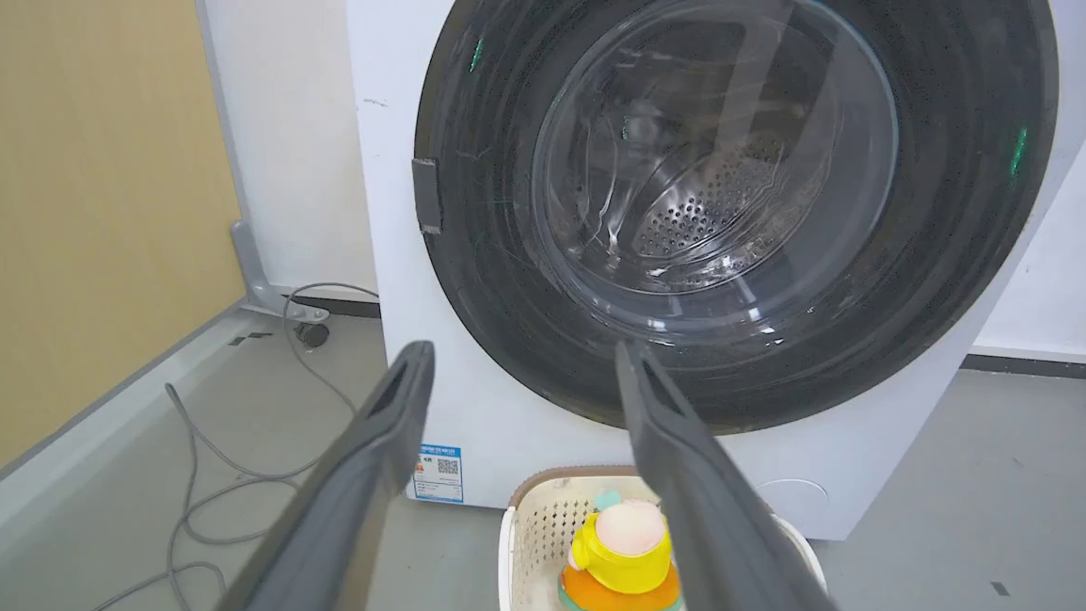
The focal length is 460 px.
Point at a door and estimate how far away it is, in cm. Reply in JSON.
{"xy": [735, 189], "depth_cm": 44.0}
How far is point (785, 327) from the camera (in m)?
0.46
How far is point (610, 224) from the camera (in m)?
0.46
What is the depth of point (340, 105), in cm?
89.3
